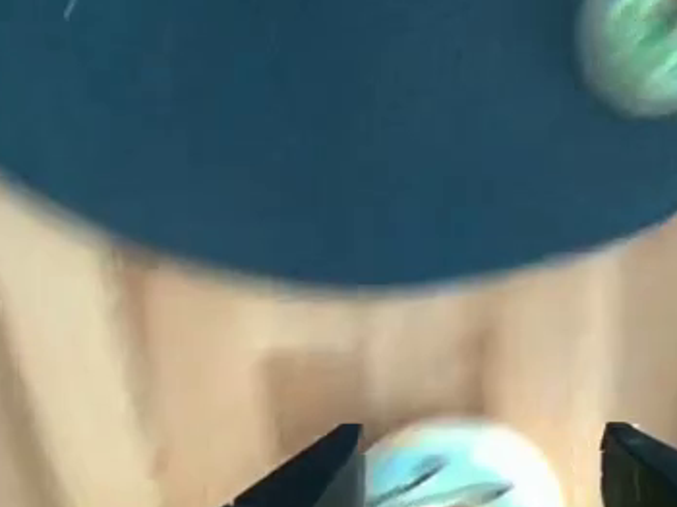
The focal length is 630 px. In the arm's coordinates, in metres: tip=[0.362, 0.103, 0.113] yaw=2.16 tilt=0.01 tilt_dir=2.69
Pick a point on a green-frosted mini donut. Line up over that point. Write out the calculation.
Green-frosted mini donut: pixel (672, 39)
Going straight down, the gripper lands at: (458, 277)
Gap right in the picture ≈ 0.059 m
Gap up in the picture ≈ 0.075 m
Picture right, in the arm's axes = (cos(yaw), sin(yaw)) = (cos(2.16), sin(2.16)) = (-0.556, 0.831)
Picture up, in the arm's axes = (-sin(yaw), cos(yaw)) = (-0.831, -0.556)
Move = gap right × picture right + gap up × picture up = 0.059 × (-0.556, 0.831) + 0.075 × (-0.831, -0.556) = (-0.095, 0.007) m
Goal = tip + move = (0.362, 0.103) + (-0.095, 0.007) = (0.267, 0.110) m
Length of the move = √((-0.095)² + 0.007²) = 0.095 m
Lined up already (within 0.02 m)? 0.095 ≥ 0.02, so no
